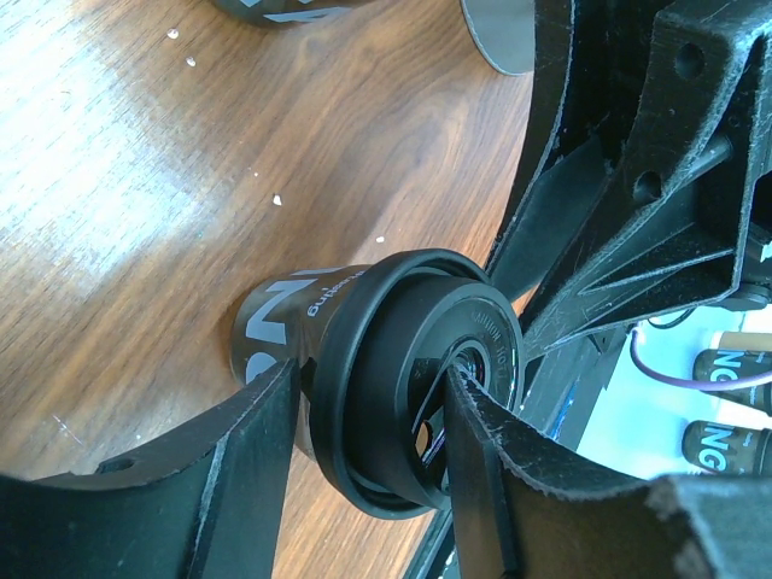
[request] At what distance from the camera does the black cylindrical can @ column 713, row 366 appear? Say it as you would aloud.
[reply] sixty-six centimetres
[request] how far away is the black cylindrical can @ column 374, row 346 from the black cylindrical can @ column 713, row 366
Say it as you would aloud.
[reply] seventy-one centimetres
